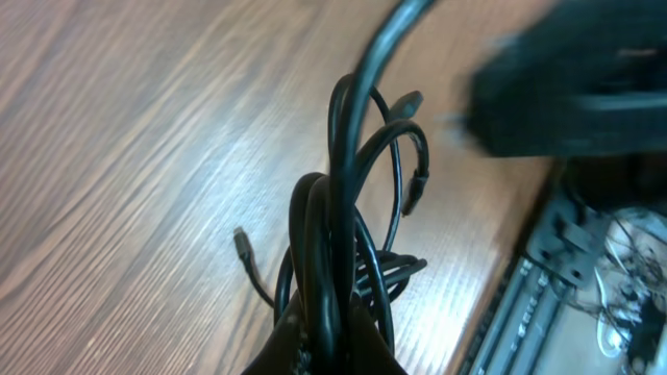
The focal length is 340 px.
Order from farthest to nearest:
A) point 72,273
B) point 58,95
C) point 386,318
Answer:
1. point 58,95
2. point 72,273
3. point 386,318

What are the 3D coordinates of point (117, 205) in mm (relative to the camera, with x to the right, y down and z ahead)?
(-187, 15, 289)

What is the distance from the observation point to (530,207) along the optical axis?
13.52 inches

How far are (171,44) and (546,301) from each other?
0.42 meters

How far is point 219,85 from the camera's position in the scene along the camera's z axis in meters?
0.32

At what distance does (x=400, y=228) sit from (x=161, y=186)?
8.66 inches

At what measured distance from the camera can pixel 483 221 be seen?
334 mm

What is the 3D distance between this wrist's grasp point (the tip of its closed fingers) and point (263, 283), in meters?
0.22

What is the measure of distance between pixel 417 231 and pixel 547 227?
0.12 metres

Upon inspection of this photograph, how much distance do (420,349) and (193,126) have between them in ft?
0.95

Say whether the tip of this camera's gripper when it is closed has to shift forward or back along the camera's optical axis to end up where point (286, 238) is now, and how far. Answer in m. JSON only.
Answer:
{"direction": "forward", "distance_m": 0.209}

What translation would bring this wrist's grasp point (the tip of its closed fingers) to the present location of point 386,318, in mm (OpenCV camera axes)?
(18, 10, 19)

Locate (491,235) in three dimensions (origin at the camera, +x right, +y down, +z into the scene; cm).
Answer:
(15.5, 4.7, 33.3)

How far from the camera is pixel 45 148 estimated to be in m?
0.29

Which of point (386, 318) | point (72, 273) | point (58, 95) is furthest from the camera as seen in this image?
point (58, 95)

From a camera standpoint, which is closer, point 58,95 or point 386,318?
point 386,318

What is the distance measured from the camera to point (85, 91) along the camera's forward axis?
0.988 ft

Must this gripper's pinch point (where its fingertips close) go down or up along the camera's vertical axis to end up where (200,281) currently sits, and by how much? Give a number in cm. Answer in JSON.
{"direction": "down", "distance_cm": 4.7}

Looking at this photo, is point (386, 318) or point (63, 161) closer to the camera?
point (386, 318)

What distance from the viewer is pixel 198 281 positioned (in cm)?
28.9

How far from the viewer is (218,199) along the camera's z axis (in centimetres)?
30.2

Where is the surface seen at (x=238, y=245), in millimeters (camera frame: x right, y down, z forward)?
(-85, 50, 297)

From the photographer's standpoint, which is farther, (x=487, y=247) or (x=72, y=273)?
(x=487, y=247)

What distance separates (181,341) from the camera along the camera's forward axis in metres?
0.28

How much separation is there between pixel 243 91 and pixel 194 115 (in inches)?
1.98

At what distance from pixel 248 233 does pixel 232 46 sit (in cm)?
18.1

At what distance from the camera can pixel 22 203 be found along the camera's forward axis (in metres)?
0.28
